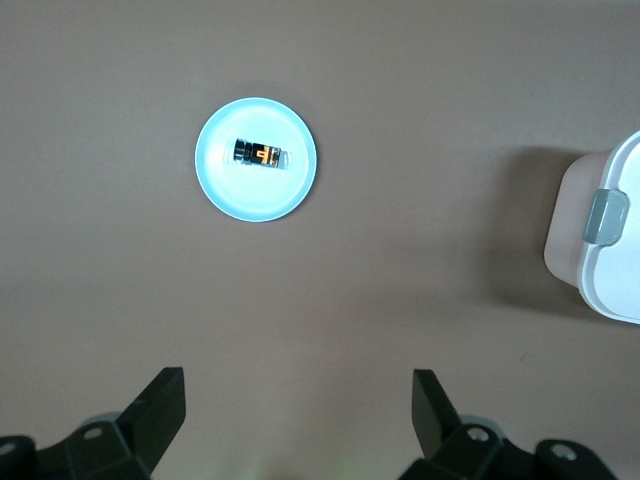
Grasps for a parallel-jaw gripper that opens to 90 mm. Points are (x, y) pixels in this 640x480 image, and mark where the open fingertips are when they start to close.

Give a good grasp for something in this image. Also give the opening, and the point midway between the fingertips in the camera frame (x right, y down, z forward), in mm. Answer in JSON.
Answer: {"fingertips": [[256, 172], [262, 138]], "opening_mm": 51, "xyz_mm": [-96, -135, 588]}

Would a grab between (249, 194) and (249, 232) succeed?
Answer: Yes

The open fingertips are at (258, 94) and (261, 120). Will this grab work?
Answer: Yes

